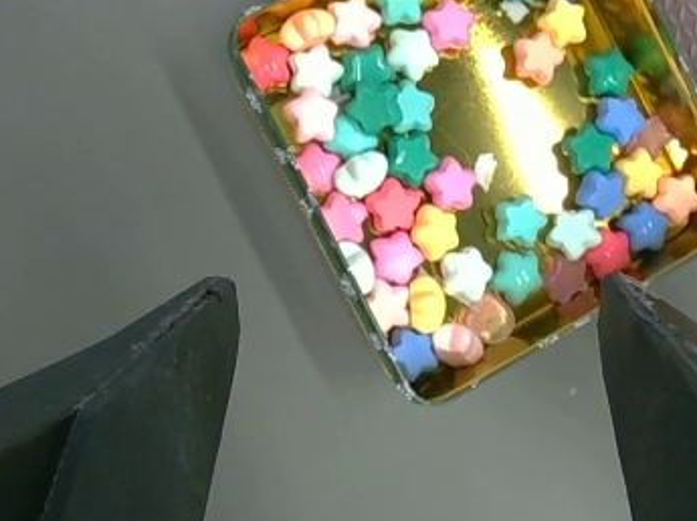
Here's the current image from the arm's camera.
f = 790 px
Q1. can u tell if the shiny gold square tin at (506, 118) is left or right of gripper
A1. Right.

Q2. Would the gripper still be short of the shiny gold square tin at (506, 118) after advancing 10 inches in the direction it points?
A2. No.

